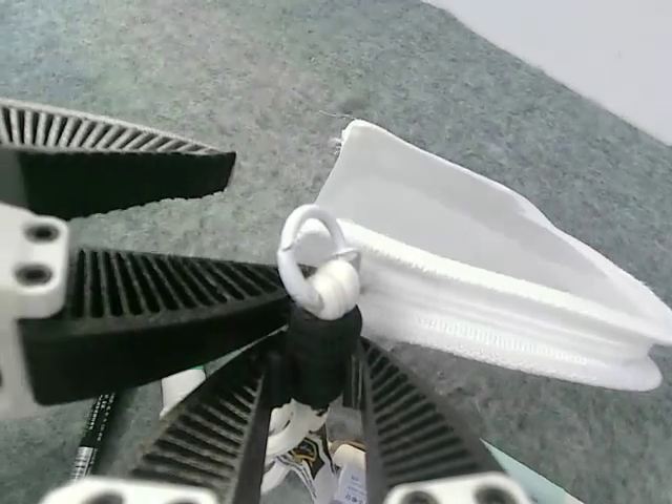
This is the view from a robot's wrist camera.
(1) Of the zip @ (494, 314) and the spot at pixel (240, 268), which has the smaller depth?
Solution: The spot at pixel (240, 268)
(2) Need depth of the spot at pixel (239, 462) from the camera. Answer in centimeters.
Solution: 8.3 centimeters
(3) Of the spot at pixel (464, 327) and the spot at pixel (440, 373), which lies nearer to the camera?
Solution: The spot at pixel (464, 327)
(4) I'd like to know how much farther the spot at pixel (140, 98) is than the spot at pixel (398, 406) from where the camera is. Answer in centimeters.
Solution: 23.2 centimeters
(5) Roughly how far is the zip @ (494, 314) from the spot at pixel (300, 342) in the actual scene? Answer in centimeters.
Solution: 7.7 centimeters
